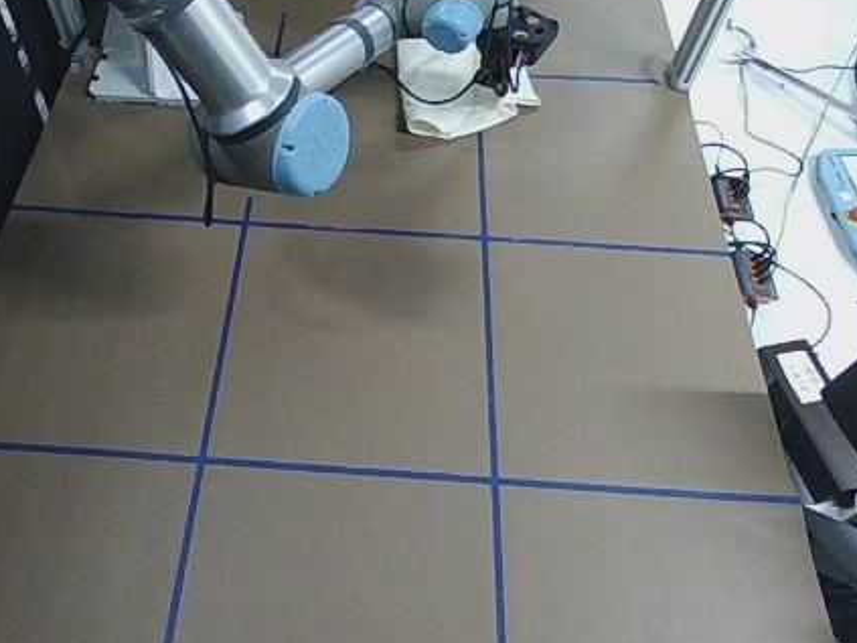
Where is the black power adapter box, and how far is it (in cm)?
(825, 461), 106.7 cm
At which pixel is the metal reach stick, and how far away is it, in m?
(849, 106), 1.530 m
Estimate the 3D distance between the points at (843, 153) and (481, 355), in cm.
89.8
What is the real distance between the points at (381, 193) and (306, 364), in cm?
34.5
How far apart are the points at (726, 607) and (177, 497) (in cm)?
70.1
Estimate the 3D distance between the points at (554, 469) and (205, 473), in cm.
47.2
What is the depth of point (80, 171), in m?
1.312
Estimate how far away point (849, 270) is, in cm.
132.0
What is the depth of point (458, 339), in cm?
112.5
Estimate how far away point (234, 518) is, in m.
0.975
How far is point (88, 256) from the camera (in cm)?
121.2
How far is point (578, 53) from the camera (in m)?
1.500
